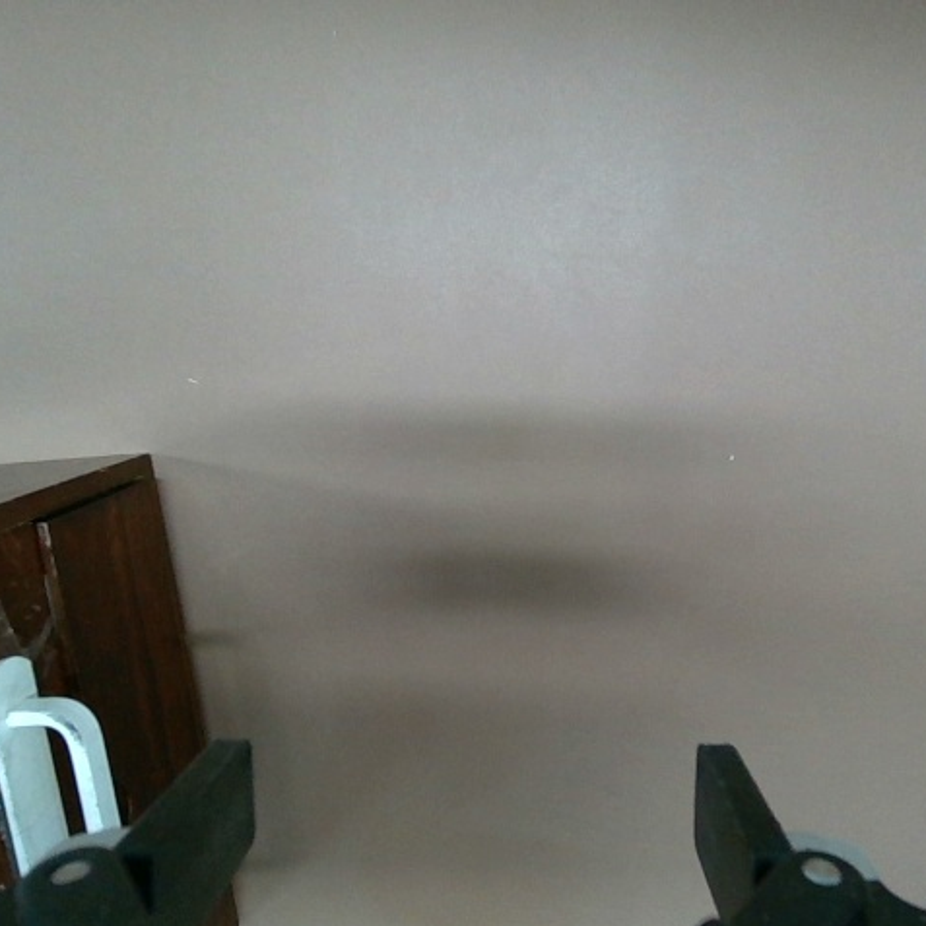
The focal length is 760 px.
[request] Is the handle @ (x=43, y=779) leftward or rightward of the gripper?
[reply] Left
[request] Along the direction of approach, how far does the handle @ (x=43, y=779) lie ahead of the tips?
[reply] 15.7 cm
